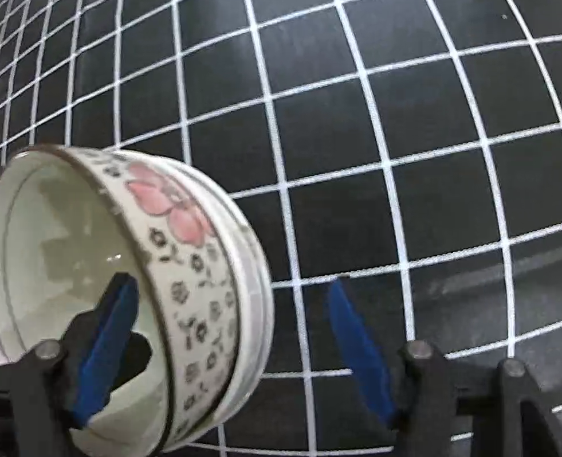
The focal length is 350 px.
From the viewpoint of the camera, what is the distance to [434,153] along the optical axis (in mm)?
152

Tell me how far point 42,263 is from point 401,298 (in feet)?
0.529

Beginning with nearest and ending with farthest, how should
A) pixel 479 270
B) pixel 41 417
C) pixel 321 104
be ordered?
pixel 41 417 < pixel 479 270 < pixel 321 104

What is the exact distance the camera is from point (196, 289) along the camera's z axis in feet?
0.275

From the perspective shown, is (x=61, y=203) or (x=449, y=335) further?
(x=449, y=335)

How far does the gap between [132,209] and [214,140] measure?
11.5 cm

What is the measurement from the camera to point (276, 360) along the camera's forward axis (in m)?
0.170

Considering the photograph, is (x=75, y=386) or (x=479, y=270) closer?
(x=75, y=386)

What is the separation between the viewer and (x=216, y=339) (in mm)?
88

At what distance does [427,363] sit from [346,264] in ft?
0.287

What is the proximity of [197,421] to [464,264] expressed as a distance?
12.8 cm

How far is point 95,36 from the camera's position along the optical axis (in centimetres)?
21.7

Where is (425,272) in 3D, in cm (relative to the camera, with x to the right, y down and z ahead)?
(6.7, 2.1, 15.2)

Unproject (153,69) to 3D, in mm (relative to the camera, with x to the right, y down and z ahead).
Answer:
(-81, -102, 198)

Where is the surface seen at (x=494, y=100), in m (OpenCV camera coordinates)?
(0.109, -0.059, 0.143)

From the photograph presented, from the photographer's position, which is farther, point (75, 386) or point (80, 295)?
point (80, 295)

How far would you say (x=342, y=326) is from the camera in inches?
4.12

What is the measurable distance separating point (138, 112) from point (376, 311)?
180mm

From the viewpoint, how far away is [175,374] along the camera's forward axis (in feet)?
0.242

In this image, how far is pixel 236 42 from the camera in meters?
0.182

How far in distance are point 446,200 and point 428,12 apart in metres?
0.101

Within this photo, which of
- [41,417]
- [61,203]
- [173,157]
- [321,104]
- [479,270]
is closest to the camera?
[41,417]

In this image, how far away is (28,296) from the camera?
0.403 ft
